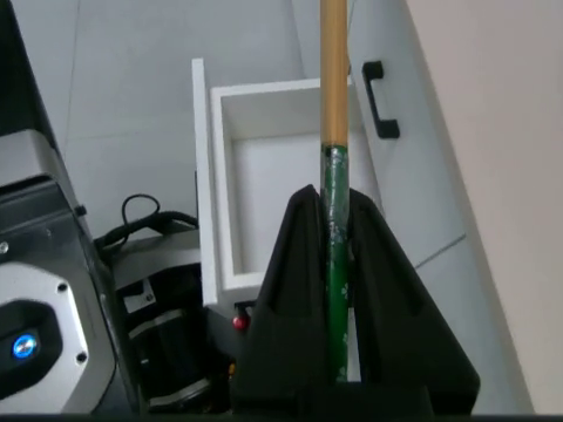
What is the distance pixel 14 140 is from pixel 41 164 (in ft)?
0.117

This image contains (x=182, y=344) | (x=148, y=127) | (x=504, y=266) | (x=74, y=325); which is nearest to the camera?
(x=504, y=266)

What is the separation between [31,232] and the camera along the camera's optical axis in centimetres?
35.3

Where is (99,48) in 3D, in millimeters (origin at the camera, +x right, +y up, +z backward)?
(-609, 545, -1313)

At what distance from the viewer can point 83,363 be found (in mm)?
302

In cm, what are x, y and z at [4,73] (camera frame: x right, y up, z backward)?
(-26.9, 13.5, -38.7)

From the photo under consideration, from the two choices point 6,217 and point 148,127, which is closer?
point 6,217

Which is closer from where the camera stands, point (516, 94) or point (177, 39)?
point (516, 94)

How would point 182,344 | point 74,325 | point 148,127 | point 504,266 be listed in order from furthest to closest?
point 148,127 → point 182,344 → point 74,325 → point 504,266

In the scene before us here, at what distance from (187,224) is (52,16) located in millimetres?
1050

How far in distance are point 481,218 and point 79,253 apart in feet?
1.083

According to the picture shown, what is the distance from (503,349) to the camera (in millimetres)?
222

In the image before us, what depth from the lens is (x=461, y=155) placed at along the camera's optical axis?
251mm

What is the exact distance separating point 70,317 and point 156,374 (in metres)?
0.518

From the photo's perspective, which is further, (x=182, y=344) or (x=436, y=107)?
(x=182, y=344)

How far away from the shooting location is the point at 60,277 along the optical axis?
31.9 centimetres

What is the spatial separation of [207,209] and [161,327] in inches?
16.20

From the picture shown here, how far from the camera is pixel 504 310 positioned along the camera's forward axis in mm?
221

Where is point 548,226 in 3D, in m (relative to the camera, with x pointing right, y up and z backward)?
(0.173, -0.010, -0.235)

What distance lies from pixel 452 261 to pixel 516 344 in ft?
0.308

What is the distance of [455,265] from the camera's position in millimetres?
297

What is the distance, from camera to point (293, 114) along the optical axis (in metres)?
0.667

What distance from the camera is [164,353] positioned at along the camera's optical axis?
775 mm
